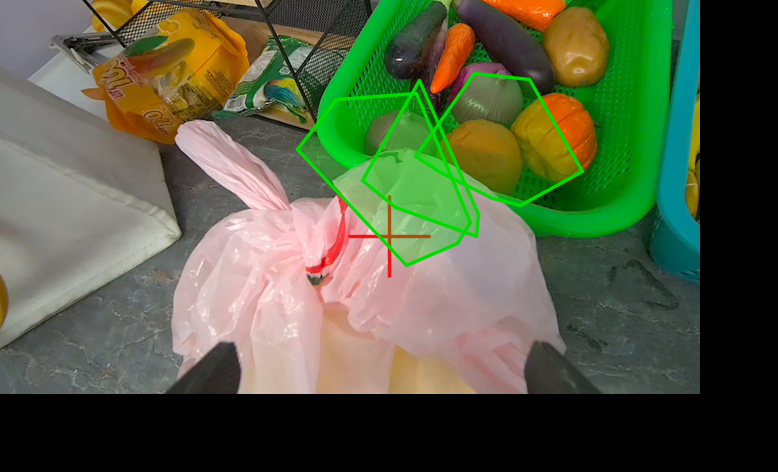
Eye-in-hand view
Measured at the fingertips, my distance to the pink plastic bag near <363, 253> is six centimetres.
